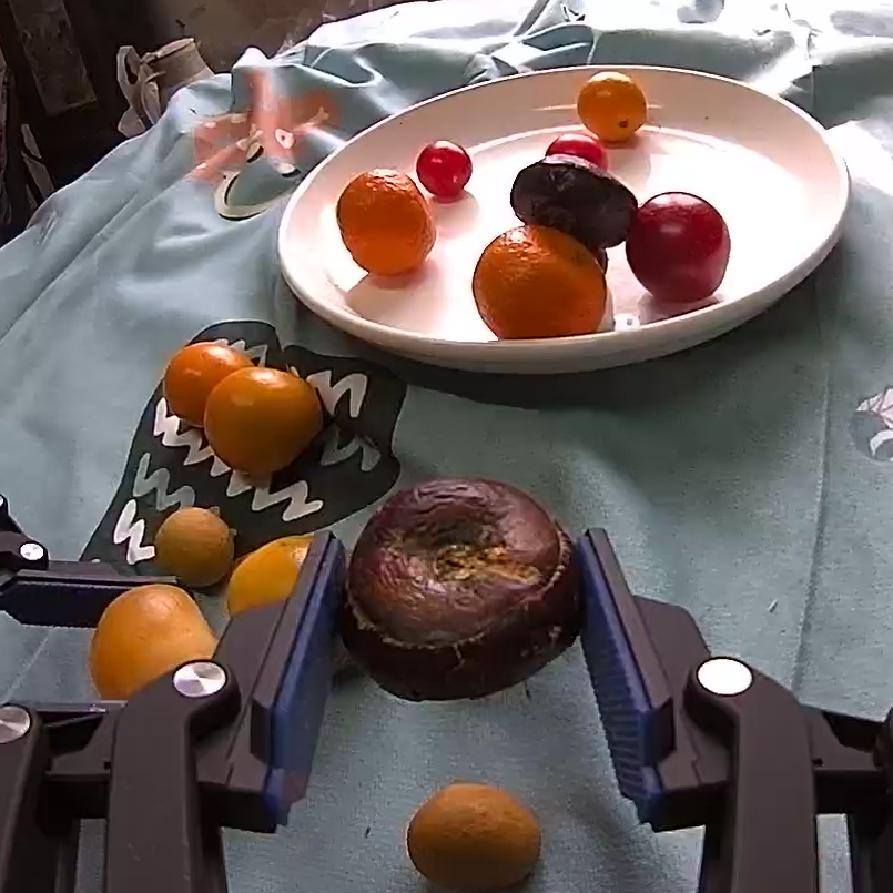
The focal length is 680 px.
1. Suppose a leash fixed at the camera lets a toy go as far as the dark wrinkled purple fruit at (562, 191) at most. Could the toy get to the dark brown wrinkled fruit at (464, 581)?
yes
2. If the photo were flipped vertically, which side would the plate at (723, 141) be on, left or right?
right
